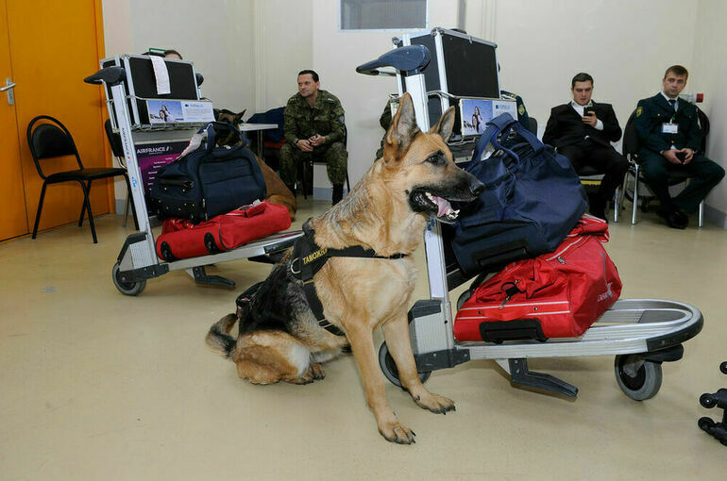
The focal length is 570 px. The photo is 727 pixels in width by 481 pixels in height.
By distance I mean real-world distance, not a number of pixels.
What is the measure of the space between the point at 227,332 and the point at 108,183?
434 cm

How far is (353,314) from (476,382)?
31.1 inches

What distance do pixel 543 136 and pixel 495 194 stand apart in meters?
4.90

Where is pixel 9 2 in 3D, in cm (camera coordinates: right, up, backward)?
(-295, 199, -473)

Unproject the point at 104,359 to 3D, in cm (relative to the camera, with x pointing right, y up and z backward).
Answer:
(-123, -57, -269)

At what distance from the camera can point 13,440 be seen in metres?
2.00

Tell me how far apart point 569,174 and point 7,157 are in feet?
15.3

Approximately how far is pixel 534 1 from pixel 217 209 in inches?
222

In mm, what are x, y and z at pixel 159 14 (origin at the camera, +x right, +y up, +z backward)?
(-2184, 2416, -6062)

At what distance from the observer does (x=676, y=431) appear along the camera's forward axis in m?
2.08

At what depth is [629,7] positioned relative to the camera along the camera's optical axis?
7121 mm

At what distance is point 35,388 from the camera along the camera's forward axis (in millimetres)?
2391

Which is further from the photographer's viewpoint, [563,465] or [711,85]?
[711,85]

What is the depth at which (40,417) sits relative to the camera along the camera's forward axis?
2.16 metres

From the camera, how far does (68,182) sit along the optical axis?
18.4 feet

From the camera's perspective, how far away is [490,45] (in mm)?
2750

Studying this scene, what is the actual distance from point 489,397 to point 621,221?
179 inches

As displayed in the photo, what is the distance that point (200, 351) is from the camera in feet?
9.23

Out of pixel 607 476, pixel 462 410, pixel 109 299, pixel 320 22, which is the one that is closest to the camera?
pixel 607 476

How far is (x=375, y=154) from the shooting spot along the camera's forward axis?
734cm

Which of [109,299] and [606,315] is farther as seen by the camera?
[109,299]

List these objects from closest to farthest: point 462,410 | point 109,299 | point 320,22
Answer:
point 462,410 < point 109,299 < point 320,22

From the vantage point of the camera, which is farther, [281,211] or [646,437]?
[281,211]
